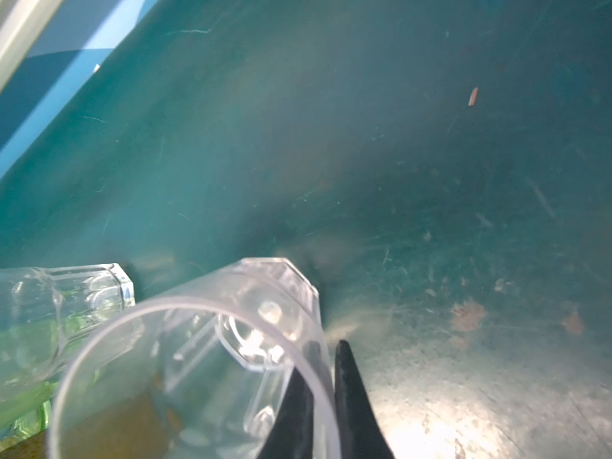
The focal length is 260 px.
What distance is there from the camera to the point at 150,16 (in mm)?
216

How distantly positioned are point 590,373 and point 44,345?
0.31 m

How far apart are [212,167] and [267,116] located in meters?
0.06

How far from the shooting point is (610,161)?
101 mm

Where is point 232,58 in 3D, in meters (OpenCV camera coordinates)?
(-0.053, -0.116, 0.181)

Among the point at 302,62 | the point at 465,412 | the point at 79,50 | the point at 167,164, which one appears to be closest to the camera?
the point at 465,412

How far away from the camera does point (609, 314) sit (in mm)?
105

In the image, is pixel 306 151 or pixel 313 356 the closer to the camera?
pixel 313 356

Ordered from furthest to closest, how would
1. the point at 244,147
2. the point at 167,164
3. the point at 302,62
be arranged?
the point at 167,164 → the point at 244,147 → the point at 302,62

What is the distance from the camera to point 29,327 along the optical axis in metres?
0.18

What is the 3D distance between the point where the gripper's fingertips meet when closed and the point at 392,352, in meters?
0.07

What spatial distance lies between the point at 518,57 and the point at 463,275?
10.1 centimetres

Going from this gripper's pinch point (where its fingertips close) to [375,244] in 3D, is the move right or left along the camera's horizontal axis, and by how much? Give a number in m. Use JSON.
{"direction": "right", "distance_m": 0.037}

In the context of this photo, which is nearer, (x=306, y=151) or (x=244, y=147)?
(x=306, y=151)

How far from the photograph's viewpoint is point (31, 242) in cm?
31.5

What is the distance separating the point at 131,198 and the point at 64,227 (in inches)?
4.43

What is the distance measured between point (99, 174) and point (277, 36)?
213 mm

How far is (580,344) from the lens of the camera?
110mm

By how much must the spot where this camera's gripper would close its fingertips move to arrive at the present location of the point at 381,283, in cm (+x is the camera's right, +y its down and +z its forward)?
(3.9, -1.6, 4.8)

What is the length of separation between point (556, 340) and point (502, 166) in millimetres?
77

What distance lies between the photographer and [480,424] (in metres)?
0.13

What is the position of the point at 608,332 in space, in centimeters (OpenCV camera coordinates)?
(12.7, 4.1, 10.6)

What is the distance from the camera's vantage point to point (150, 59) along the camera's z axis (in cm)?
21.9

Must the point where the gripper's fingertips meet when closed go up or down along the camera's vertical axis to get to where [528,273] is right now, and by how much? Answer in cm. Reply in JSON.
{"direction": "up", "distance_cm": 2.5}

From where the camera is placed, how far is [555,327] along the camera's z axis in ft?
0.37

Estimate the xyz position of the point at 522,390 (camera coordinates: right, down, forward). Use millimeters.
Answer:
(101, 70, 121)

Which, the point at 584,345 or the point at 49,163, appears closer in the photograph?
the point at 584,345
